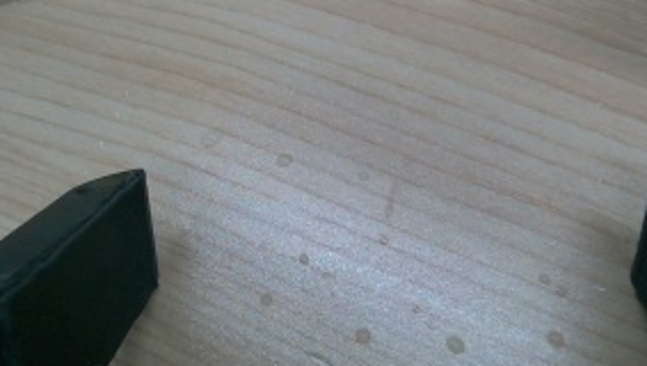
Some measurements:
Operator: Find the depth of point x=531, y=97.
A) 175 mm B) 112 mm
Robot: B
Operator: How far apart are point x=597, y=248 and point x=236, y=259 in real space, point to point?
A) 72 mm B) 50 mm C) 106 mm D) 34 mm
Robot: A
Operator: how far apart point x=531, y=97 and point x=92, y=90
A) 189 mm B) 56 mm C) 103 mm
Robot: C
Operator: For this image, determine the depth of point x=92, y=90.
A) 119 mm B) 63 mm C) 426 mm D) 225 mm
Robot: A
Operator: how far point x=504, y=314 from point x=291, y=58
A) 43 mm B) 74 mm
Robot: B
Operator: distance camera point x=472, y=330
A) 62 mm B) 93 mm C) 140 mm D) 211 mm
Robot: B
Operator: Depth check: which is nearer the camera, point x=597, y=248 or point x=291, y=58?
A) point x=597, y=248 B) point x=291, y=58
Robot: A
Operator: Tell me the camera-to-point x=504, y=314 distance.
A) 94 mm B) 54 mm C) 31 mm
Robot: A
